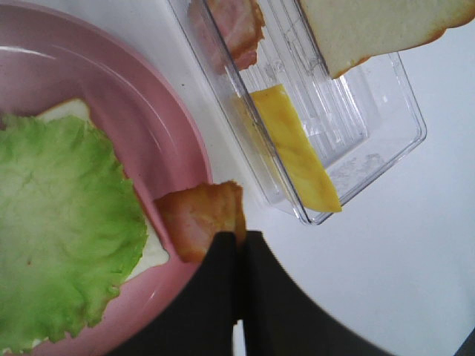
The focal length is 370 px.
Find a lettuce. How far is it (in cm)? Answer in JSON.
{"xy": [67, 231], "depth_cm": 19.3}
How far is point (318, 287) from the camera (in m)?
0.31
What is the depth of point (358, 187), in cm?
25.7
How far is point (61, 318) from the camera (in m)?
0.19
